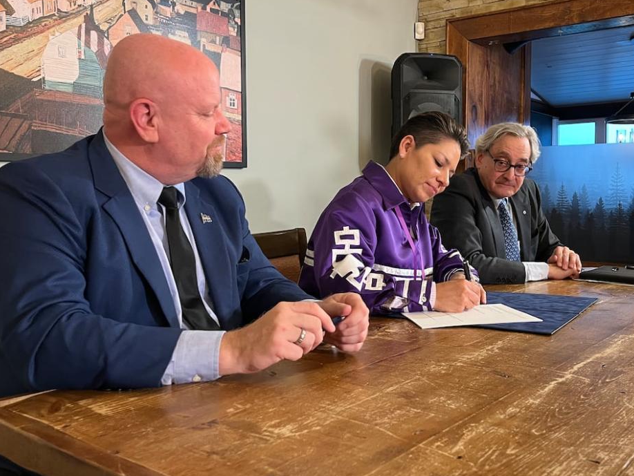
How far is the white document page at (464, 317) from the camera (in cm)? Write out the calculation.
Endpoints: (402, 314), (540, 321)
Physical span ≈ 31.0 cm
Span in pixels = √((540 - 402)² + (321 - 314)²) = 138 px
Focal length ≈ 610 px
Distance = focal length · physical span / span in pixels = 610 · 31.0 / 138 = 137.0 cm
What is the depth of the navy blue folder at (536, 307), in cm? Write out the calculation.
Endpoints: (487, 293), (597, 300)
Physical span ≈ 27.5 cm
Span in pixels = √((597 - 487)² + (300 - 293)²) = 110 px
Distance = focal length · physical span / span in pixels = 610 · 27.5 / 110 = 152.5 cm
